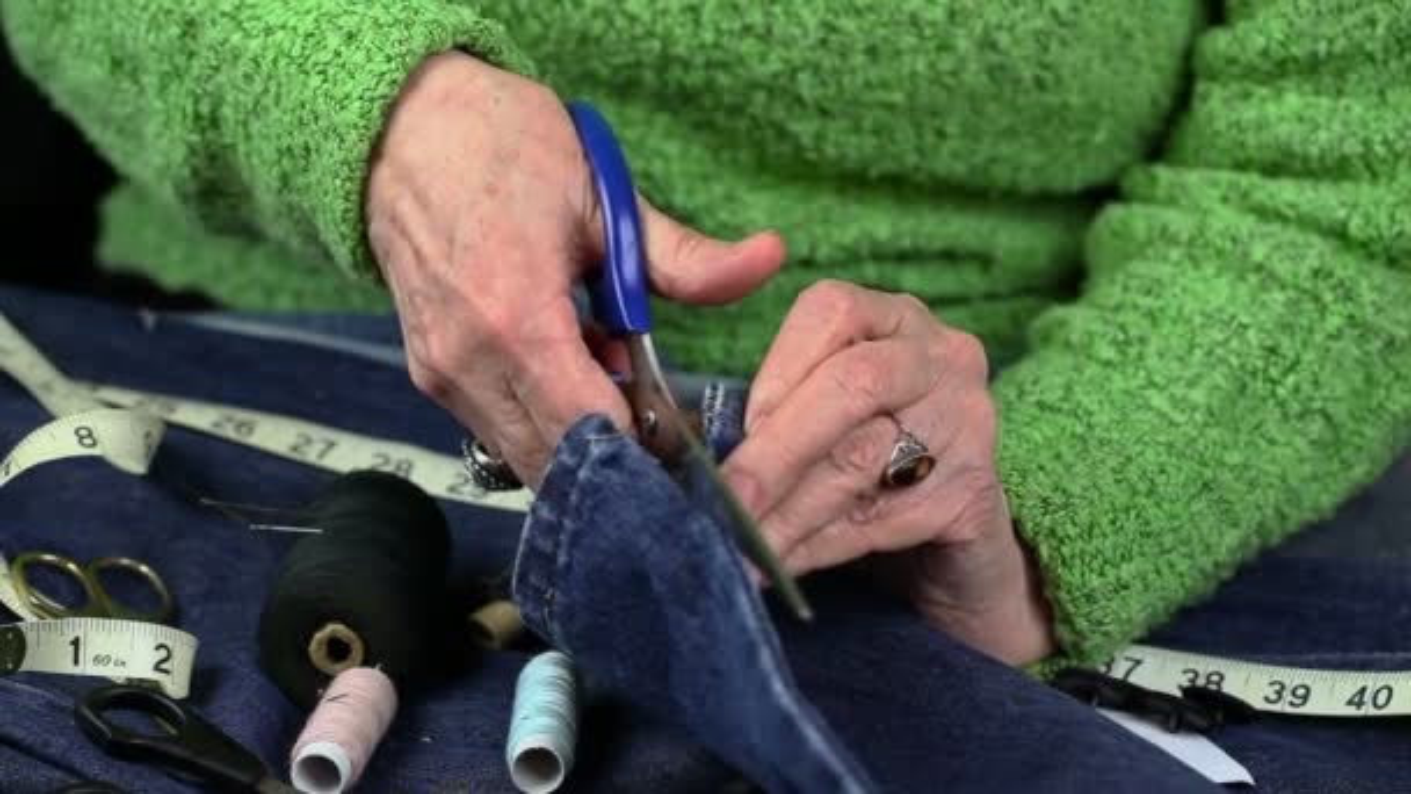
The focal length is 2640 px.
true width of the black thread spool seen at (358, 586) (centimeters) = 5.0
the black thread spool seen at (358, 586) camera depth (centimeters) = 79.7
the blue-handled scissors seen at (634, 330) distance from the black thread spool seen at (358, 586) (centimeters) = 11.6
